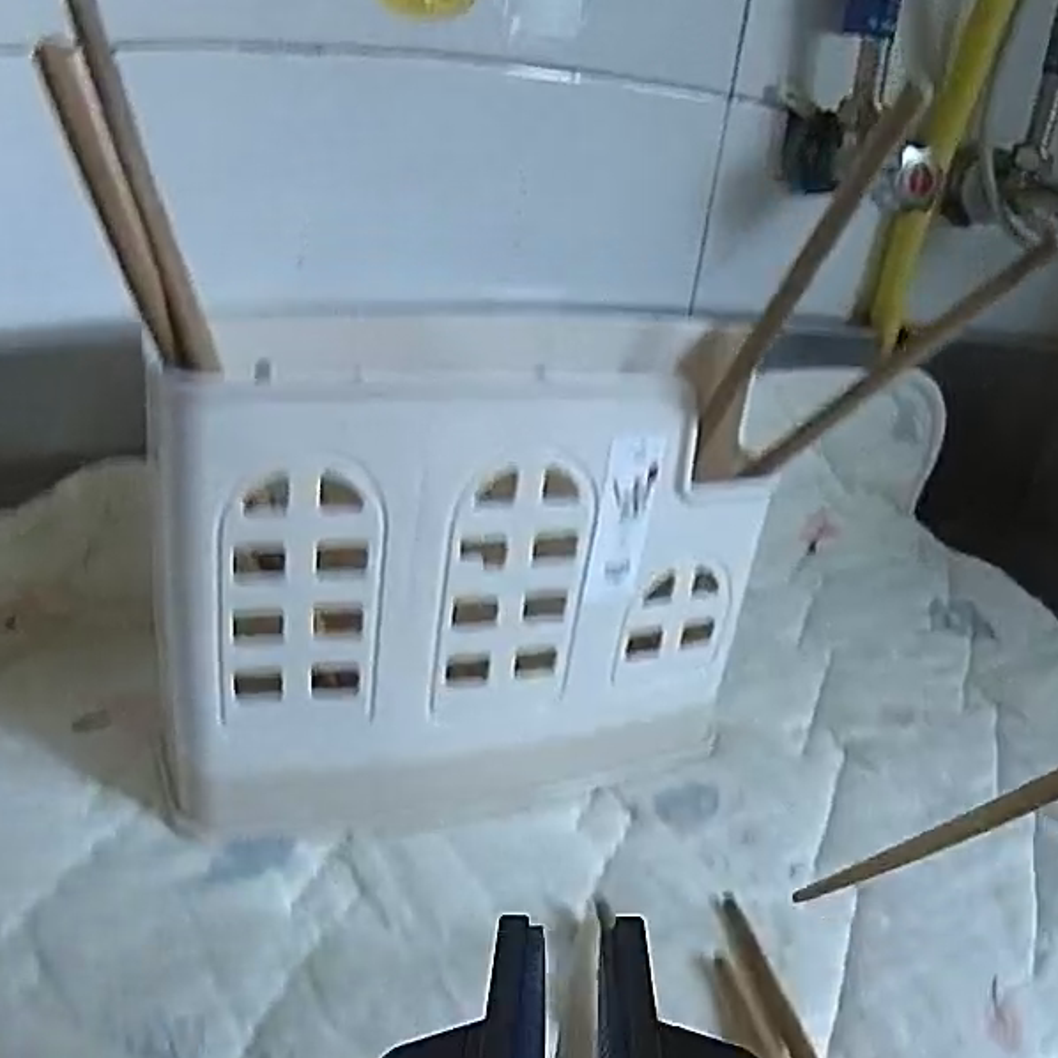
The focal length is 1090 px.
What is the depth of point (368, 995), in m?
0.273
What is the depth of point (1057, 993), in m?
0.304
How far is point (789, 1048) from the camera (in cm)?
27.3
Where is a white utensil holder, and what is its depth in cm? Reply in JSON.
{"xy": [453, 579], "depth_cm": 29.8}
